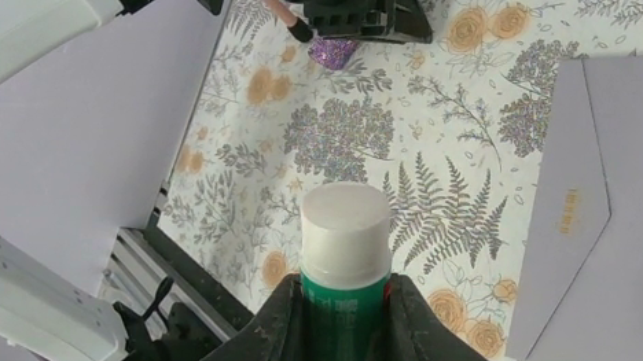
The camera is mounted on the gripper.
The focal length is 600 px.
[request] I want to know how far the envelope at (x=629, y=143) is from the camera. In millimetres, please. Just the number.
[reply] 393
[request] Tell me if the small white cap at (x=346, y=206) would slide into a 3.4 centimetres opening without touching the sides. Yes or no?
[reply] Yes
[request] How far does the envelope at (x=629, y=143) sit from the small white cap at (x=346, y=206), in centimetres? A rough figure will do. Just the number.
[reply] 34
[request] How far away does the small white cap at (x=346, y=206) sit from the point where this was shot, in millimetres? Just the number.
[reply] 118
